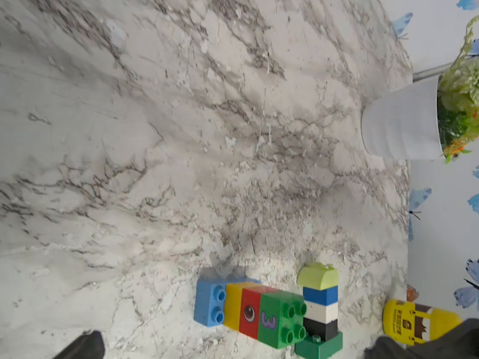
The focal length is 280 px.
> Looking at the image, how far left or right of the fingertips is the brick located at (316, 350)?
Lining my fingers up with the brick located at (316, 350) takes a sideways move of 9.6 centimeters to the right.
> Project the fingertip-to-brick located at (316, 350) vector onto the approach axis: how long is it?
The brick located at (316, 350) lies ahead of the gripper tips, along the gripper axis, by 14.6 centimeters.
> in gripper-cam coordinates, is the brick located at (316, 350) an up move or a down move?
In the camera picture, the jaws need to travel toward the brick located at (316, 350) by going down.
